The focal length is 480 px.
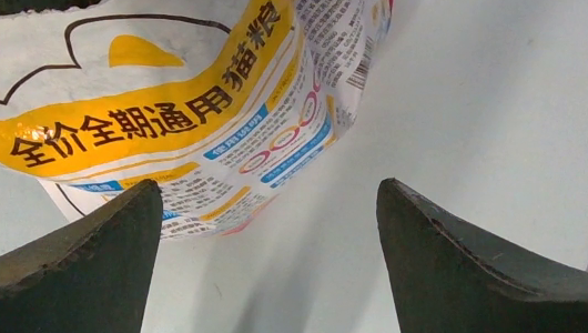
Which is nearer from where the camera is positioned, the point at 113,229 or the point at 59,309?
the point at 59,309

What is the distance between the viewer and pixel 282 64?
0.627 feet

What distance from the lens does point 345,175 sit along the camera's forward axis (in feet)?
1.390

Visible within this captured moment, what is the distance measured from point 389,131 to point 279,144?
0.208 meters

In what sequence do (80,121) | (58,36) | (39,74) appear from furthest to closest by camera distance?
(80,121)
(39,74)
(58,36)

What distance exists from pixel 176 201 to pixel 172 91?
89 mm

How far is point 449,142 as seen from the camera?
41.8 centimetres

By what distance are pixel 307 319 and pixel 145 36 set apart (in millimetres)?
347

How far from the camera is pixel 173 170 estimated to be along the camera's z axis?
20.2 cm

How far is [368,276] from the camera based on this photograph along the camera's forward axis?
0.426 metres

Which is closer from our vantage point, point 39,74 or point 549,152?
point 39,74

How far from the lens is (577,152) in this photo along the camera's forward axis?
16.24 inches

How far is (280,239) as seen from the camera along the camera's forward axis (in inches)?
16.88

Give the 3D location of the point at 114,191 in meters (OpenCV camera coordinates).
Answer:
(-0.083, 0.012, 0.219)

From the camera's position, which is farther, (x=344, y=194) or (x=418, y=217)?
(x=344, y=194)

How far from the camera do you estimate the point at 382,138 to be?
42.1 centimetres

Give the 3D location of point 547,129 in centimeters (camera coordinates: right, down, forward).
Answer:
(21.4, -3.2, 41.3)

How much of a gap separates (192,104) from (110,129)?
0.044m

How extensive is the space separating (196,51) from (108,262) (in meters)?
0.070

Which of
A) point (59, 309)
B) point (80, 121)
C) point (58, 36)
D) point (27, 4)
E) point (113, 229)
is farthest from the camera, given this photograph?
point (27, 4)

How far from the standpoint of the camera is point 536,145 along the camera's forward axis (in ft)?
1.358

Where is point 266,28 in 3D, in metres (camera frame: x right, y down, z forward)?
(-0.010, -0.050, 0.171)
